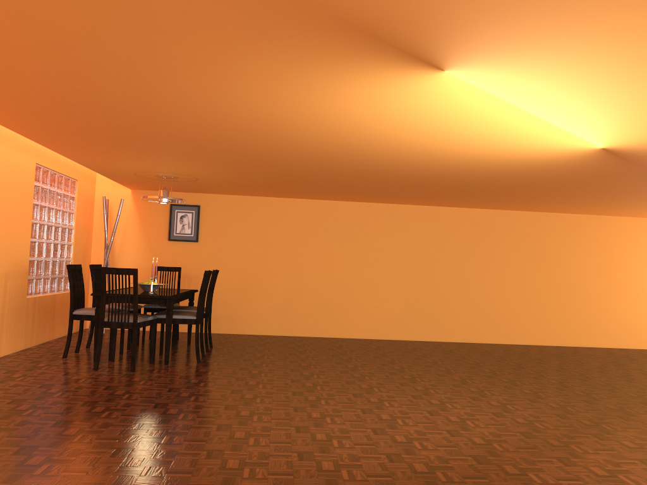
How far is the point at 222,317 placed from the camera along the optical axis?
689cm

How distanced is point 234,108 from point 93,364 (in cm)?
269

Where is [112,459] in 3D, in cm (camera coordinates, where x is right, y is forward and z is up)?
(-92, 245, -95)

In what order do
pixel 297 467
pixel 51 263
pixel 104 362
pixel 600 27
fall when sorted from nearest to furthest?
1. pixel 600 27
2. pixel 297 467
3. pixel 104 362
4. pixel 51 263

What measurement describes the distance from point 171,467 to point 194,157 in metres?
2.72

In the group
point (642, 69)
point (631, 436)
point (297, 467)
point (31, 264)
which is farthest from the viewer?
point (31, 264)

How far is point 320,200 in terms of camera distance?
7.04 meters

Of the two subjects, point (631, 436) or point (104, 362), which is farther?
point (104, 362)

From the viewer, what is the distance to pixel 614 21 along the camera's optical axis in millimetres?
1795

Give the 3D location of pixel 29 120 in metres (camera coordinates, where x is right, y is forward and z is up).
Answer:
(-1.85, 3.53, 0.77)

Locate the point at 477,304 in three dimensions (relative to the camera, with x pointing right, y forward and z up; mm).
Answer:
(1970, 7145, -786)

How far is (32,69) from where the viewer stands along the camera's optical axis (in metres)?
2.53

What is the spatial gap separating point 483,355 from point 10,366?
177 inches

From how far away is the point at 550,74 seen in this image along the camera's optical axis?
2287 mm

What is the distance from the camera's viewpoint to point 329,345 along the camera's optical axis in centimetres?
632

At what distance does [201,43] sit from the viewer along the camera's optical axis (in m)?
2.13

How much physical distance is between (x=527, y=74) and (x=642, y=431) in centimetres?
233

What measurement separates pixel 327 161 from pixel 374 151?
590 millimetres

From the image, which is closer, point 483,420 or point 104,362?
point 483,420

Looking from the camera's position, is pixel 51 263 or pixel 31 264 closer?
pixel 31 264

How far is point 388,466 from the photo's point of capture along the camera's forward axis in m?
2.53

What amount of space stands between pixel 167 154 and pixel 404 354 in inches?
124

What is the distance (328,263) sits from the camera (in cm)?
702
